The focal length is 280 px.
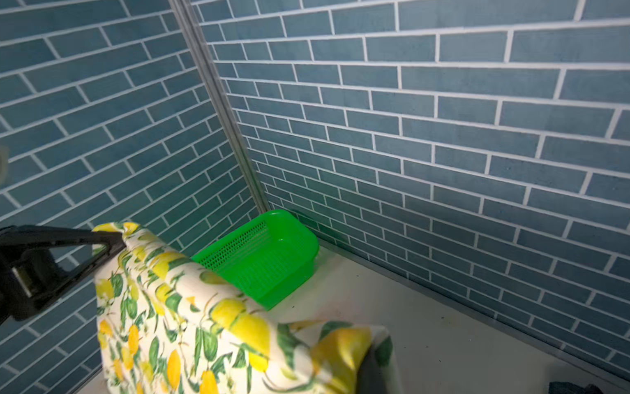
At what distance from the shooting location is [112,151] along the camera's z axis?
0.706 m

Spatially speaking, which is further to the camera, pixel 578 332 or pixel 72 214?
pixel 72 214

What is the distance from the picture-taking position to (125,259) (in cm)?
27.4

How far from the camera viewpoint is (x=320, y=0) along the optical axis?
0.472 metres

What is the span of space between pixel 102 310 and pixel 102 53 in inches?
22.75

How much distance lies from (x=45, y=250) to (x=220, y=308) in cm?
18.9

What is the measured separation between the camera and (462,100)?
39.6 cm

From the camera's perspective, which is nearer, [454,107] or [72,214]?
[454,107]

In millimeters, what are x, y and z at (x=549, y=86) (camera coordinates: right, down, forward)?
(298, -132, 314)

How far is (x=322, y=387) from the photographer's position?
0.072 metres

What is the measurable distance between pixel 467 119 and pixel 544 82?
0.351 feet

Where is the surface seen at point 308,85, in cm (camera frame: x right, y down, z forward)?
(-0.9, -22.4, 59.9)

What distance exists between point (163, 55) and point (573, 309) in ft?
3.340

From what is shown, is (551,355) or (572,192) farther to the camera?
(551,355)

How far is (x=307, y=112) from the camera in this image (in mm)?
649

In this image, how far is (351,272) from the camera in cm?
77.4

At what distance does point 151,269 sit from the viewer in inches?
9.74
